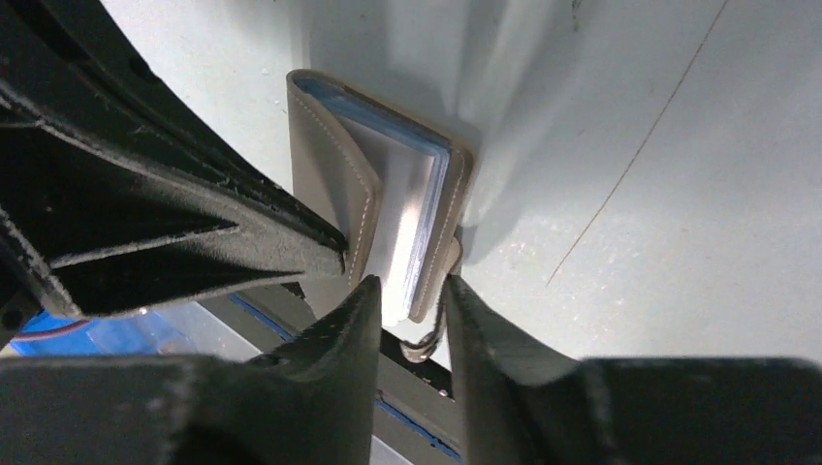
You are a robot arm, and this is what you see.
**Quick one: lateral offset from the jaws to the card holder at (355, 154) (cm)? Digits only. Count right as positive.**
-1.8

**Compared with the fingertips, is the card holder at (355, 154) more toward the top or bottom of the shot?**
top

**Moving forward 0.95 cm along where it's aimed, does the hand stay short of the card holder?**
yes

